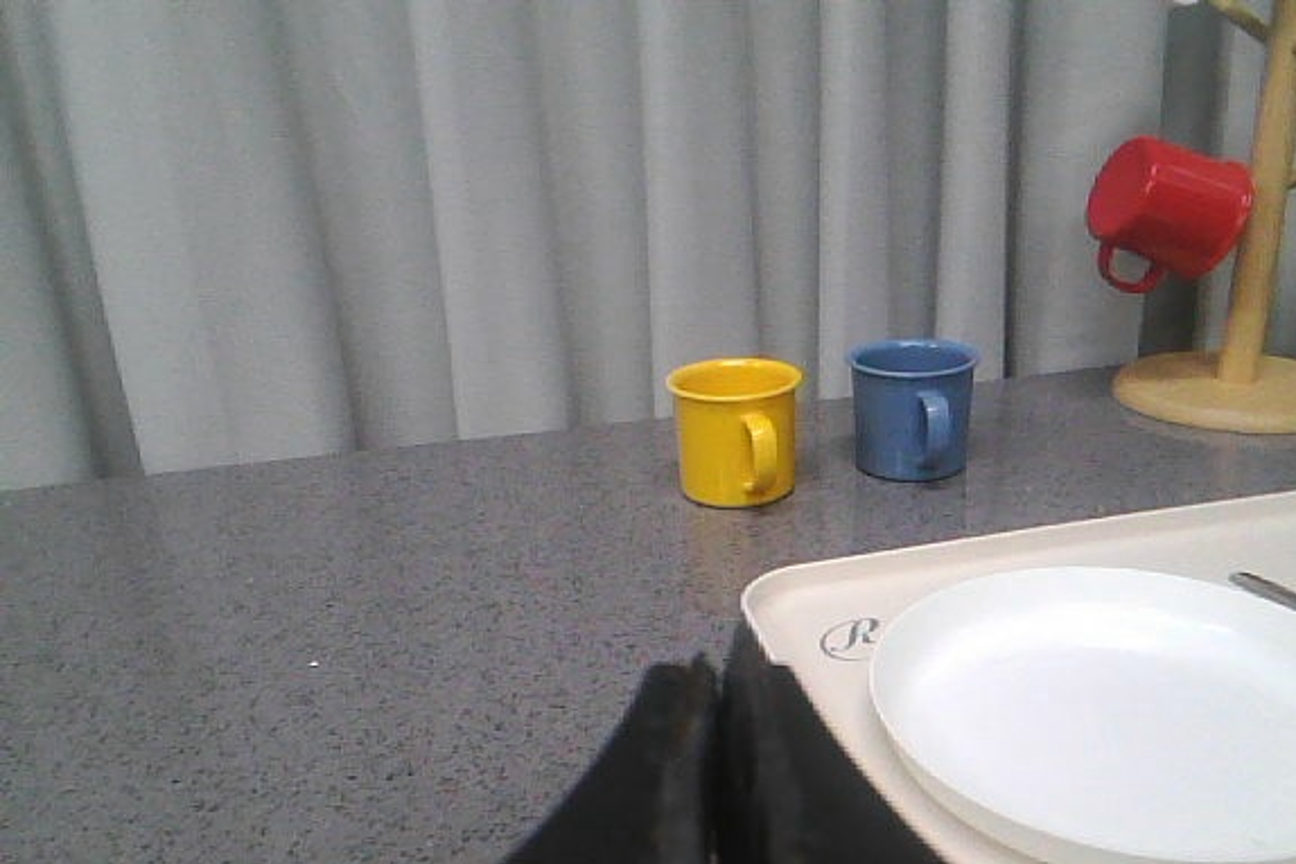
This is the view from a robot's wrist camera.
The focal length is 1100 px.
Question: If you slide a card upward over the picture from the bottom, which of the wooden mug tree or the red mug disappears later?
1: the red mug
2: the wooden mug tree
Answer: 1

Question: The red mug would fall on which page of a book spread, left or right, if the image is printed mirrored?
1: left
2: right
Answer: 1

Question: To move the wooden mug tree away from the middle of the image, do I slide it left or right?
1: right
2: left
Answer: 1

